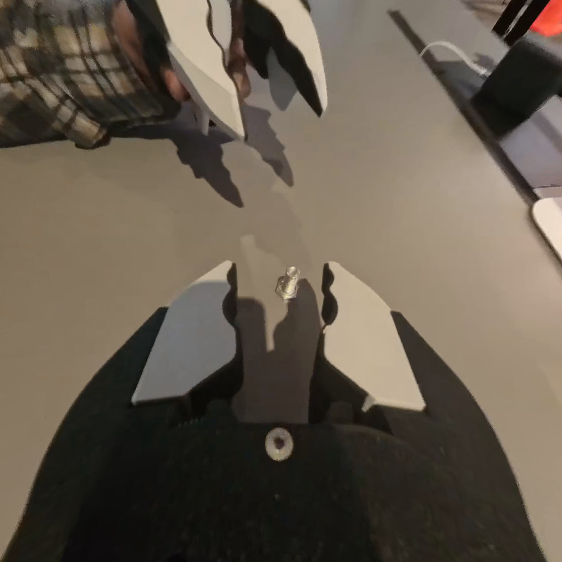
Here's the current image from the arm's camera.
Input: Where along the depth axis is the surface at column 38, row 391, counting from the camera? In centimetres, please. Number only.
Output: 15.3
Input: What depth does the camera see the surface at column 48, row 429 at? In centimetres, please. Number only.
Output: 14.6
Input: Distance of the surface at column 304, row 353 relative to the surface at column 38, row 391? In centimetres, please. Number only.
Output: 17.7
Input: Depth to the surface at column 359, row 219, please. In centimetres, please. Number only.
Output: 23.0
